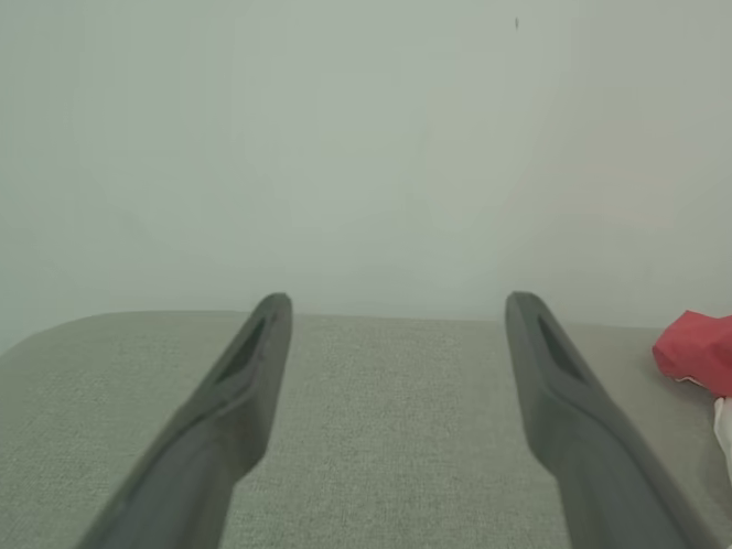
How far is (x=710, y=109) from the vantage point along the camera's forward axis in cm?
53.2

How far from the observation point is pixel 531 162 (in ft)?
1.85

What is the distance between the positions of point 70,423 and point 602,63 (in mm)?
552

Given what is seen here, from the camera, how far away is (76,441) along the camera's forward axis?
32.4cm

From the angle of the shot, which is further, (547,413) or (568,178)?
(568,178)

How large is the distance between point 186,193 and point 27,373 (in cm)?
26.5

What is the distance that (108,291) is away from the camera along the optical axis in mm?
652

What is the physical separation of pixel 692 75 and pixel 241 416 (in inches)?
23.68

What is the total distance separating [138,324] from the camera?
1.555 feet

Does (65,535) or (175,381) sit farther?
(175,381)

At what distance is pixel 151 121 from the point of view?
0.58 meters

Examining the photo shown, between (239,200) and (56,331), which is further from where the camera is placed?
(239,200)

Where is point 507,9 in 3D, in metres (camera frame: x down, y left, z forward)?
(-0.256, -0.137, 0.517)

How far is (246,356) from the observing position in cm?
9.5

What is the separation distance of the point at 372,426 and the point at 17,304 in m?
0.56

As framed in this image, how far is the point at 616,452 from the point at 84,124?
2.093ft

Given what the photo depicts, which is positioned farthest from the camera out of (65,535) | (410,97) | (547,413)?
(410,97)

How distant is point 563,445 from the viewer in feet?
0.26

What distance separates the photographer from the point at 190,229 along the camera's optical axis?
61.7 centimetres

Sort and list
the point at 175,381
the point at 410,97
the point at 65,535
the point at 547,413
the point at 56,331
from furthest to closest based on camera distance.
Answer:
the point at 410,97 > the point at 56,331 > the point at 175,381 > the point at 65,535 > the point at 547,413

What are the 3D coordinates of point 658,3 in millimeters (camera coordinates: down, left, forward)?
(-261, -281, 504)

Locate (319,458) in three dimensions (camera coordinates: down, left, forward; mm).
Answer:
(102, 26, 295)

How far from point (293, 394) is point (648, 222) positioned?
0.45 meters
